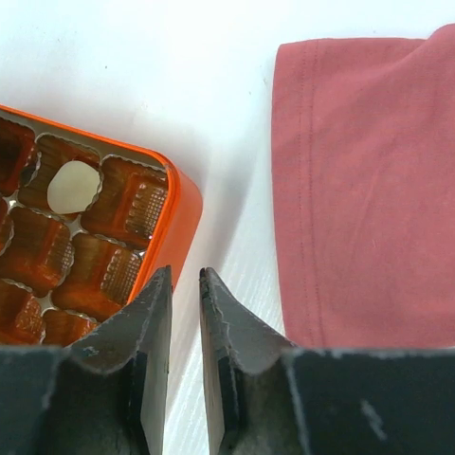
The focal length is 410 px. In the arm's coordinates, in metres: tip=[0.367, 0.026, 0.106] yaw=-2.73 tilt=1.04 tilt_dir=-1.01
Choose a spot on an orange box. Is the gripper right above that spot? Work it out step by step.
Orange box: at (94, 251)
Spot straight below the gripper: (225, 279)
Gap right in the picture ≈ -0.074 m
Gap up in the picture ≈ 0.016 m
Picture right, in the arm's axes = (cos(yaw), sin(yaw)) = (cos(-2.73), sin(-2.73)) = (-0.916, -0.400)
Picture up, in the arm's axes = (-sin(yaw), cos(yaw)) = (0.400, -0.916)
Move = gap right × picture right + gap up × picture up = -0.074 × (-0.916, -0.400) + 0.016 × (0.400, -0.916) = (0.074, 0.015) m
Target = tip + move = (0.367, 0.026) + (0.074, 0.015) = (0.441, 0.041) m
Distance to move = √(0.074² + 0.015²) = 0.076 m
Lined up (within 0.02 m)? 0.076 ≥ 0.02, so no
